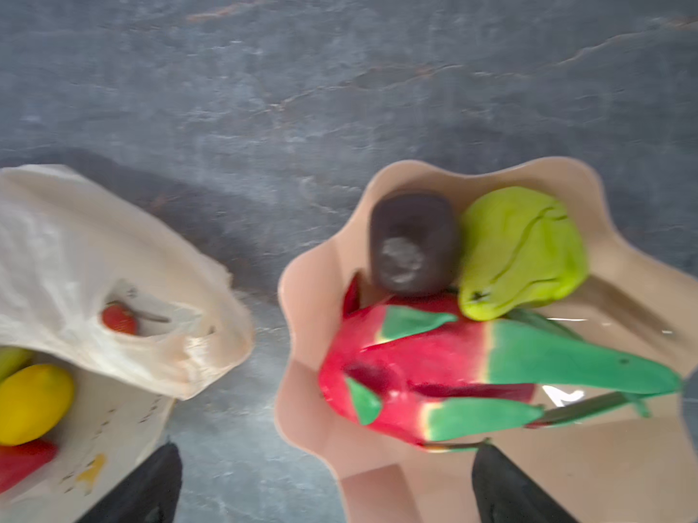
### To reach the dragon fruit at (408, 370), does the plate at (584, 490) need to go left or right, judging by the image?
left

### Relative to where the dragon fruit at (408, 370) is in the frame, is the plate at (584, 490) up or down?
down

